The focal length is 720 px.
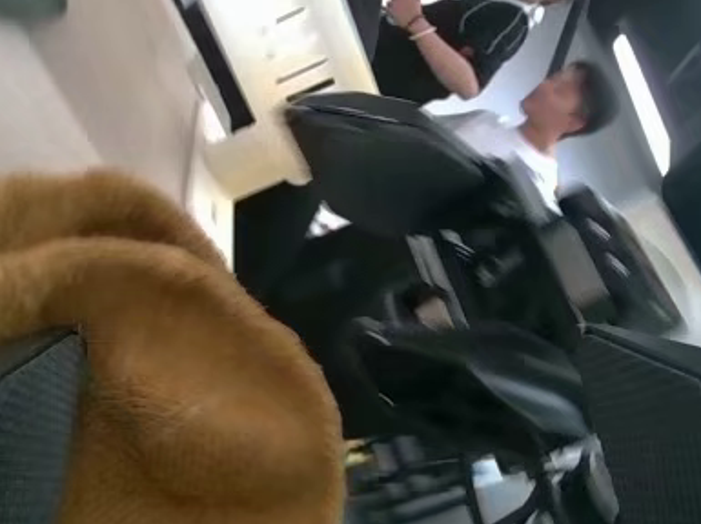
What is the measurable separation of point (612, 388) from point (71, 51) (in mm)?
242

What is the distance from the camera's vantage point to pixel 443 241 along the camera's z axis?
7.71 inches

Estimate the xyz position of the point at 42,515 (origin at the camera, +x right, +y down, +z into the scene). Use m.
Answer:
(-0.035, 0.029, 0.076)

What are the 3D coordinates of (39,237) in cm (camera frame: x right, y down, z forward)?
(-4.6, -0.4, 10.1)

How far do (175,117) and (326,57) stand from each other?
0.159 meters

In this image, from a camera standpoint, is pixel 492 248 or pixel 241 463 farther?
pixel 492 248

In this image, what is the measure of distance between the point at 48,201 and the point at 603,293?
4.76 inches

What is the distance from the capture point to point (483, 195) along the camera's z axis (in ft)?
0.606

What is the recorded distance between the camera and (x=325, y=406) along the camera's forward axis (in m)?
0.116

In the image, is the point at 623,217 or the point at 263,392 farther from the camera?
the point at 623,217

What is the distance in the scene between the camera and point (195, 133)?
0.433 m

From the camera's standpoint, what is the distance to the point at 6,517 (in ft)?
0.219

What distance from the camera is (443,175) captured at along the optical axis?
175mm

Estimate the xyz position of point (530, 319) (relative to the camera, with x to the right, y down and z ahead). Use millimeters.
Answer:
(43, 14, 178)

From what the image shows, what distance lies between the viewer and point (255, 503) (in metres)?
0.108

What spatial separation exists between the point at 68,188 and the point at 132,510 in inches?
1.94

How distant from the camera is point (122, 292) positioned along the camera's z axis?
0.097 meters

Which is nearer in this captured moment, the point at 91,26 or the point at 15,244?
the point at 15,244

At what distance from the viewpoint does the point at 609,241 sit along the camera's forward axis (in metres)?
0.175

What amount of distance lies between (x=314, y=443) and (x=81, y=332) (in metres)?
0.041

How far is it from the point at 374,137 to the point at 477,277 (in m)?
0.052

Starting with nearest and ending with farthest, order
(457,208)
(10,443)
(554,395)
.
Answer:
(10,443), (554,395), (457,208)

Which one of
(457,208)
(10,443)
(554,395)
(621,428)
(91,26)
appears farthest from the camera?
(91,26)
